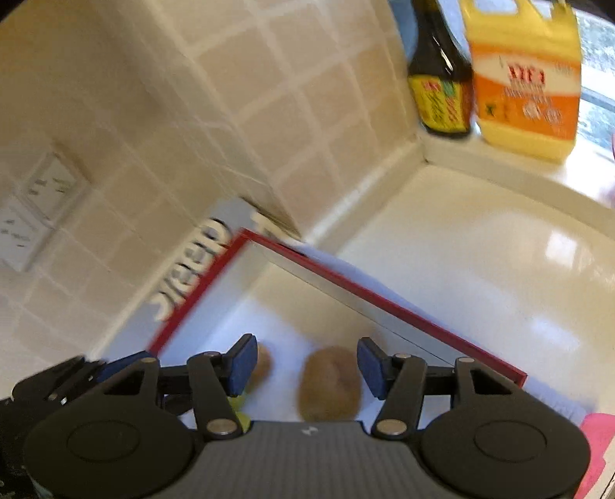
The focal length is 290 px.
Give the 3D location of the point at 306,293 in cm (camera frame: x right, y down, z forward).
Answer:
(-0.1, 4.6, 30.5)

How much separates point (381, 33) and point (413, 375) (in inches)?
14.35

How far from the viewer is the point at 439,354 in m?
0.199

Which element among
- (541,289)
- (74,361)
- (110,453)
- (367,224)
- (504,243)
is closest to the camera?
(110,453)

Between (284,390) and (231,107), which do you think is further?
(284,390)

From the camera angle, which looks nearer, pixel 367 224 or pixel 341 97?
pixel 341 97

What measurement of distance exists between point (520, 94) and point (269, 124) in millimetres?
279

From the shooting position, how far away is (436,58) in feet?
0.901

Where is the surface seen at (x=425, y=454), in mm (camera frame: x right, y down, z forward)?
(24, 41, 44)

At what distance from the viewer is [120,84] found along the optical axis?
27.8 centimetres

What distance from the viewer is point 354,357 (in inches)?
9.51

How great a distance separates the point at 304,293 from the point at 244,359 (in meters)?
0.204

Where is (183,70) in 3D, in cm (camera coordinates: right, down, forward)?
(-10.5, -15.7, 19.8)

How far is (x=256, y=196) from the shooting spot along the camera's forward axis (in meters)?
0.338

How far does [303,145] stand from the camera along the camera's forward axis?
0.282 meters

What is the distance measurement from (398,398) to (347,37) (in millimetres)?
329

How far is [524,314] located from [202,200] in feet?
1.491

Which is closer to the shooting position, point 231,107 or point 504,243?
point 231,107

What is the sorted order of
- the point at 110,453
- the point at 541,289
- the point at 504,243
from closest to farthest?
the point at 110,453 < the point at 541,289 < the point at 504,243

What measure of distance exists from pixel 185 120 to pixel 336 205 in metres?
0.212

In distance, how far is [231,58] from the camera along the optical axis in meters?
0.200

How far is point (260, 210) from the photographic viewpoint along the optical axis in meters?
0.372

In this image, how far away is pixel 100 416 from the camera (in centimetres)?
4.5
